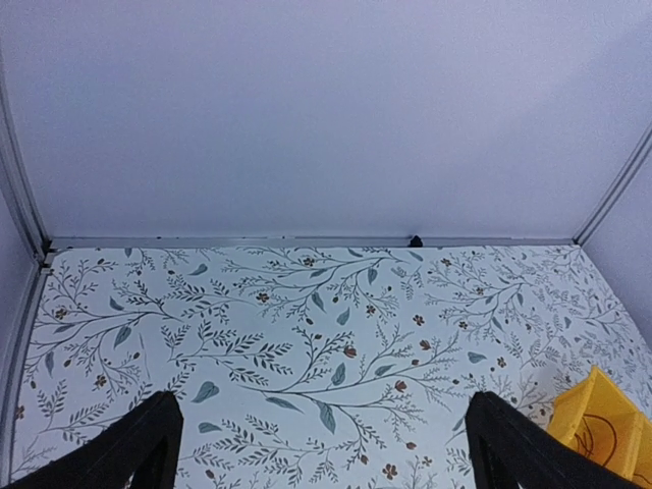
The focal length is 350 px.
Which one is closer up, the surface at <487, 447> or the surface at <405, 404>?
the surface at <487, 447>

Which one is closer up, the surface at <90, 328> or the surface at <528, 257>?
the surface at <90, 328>

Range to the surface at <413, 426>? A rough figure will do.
34cm

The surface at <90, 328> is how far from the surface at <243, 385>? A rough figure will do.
19cm

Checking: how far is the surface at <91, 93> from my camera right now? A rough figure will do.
30cm

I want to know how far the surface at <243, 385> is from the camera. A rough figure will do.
34cm

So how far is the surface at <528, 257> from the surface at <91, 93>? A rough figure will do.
78cm

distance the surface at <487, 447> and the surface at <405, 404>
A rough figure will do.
32cm

